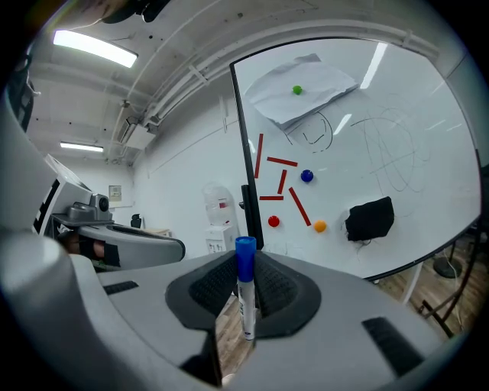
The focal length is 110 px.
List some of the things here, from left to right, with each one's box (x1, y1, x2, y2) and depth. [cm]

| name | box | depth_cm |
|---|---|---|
| red round magnet | [268, 215, 280, 228] | 29.0 |
| blue round magnet | [301, 170, 314, 183] | 25.3 |
| orange round magnet | [313, 220, 327, 232] | 24.4 |

